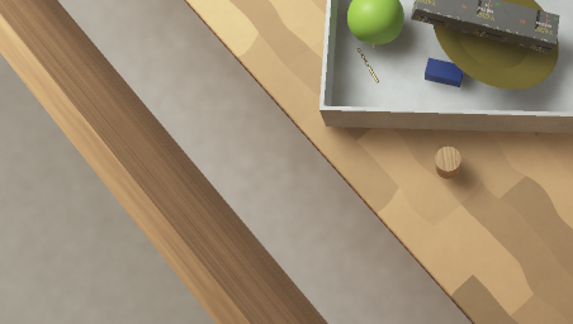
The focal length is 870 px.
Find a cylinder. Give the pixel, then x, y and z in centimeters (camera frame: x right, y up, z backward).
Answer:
(448,162), at (21.7, -0.1, -115.8)

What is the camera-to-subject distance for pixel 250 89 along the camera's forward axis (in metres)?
1.979

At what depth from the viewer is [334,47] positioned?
4.138 ft

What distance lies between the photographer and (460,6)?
1152mm

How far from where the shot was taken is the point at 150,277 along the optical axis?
190.3 cm

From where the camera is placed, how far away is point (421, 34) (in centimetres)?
125.5

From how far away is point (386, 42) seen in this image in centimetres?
122.3

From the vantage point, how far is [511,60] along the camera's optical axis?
1193mm

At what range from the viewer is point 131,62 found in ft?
6.708

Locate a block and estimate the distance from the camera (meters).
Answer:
(444, 72), 1.209 meters

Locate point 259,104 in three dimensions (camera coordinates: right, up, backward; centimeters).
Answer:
(-6.0, 13.0, -196.6)
